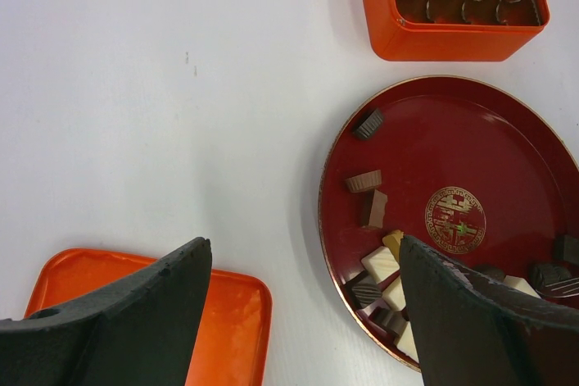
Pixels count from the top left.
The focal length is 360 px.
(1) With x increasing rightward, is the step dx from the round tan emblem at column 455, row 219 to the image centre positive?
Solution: No
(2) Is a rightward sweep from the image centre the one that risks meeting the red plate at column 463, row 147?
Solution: Yes
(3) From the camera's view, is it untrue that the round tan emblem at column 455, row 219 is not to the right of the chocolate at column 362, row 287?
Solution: Yes
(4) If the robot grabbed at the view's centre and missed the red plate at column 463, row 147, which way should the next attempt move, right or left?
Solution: Right
